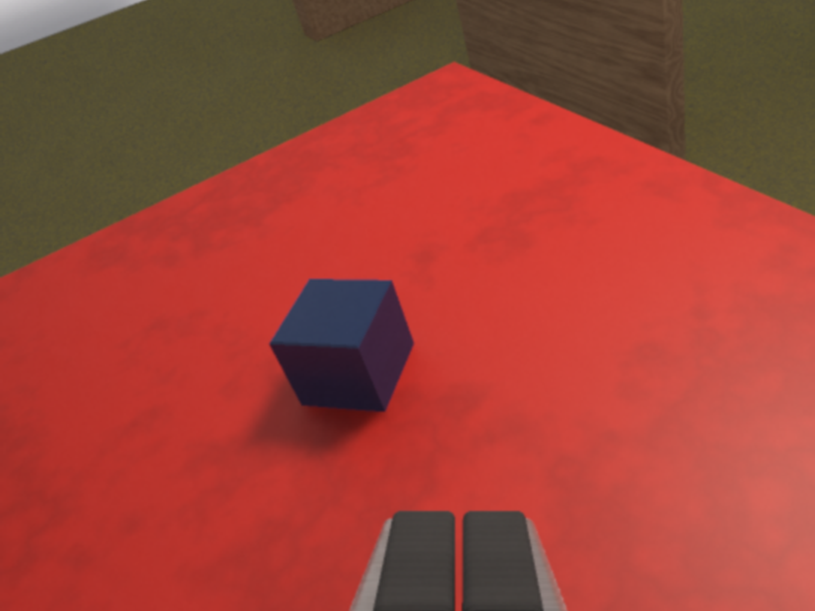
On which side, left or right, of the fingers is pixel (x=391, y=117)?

For pixel (x=391, y=117), it's left.

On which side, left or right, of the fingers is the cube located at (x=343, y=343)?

For the cube located at (x=343, y=343), it's left.

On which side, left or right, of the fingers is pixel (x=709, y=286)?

For pixel (x=709, y=286), it's right.

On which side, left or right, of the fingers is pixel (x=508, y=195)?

For pixel (x=508, y=195), it's right.

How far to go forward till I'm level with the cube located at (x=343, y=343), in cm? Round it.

Looks like 14 cm.

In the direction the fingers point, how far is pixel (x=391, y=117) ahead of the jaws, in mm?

Pixel (x=391, y=117): 359 mm.

